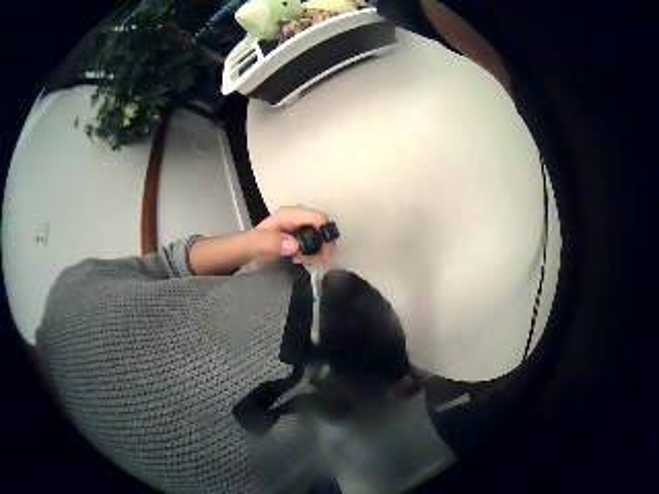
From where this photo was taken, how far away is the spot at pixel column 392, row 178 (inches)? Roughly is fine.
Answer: 7
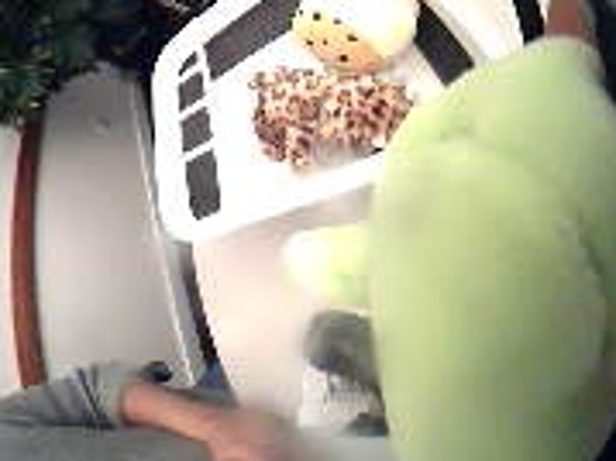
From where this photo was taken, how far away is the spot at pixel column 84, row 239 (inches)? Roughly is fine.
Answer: 36
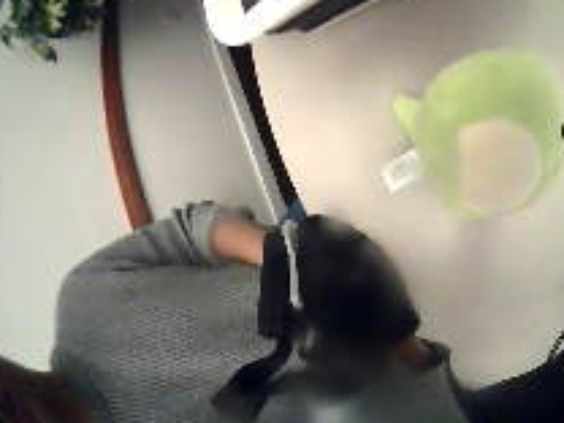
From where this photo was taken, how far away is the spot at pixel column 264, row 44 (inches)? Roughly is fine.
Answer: 9
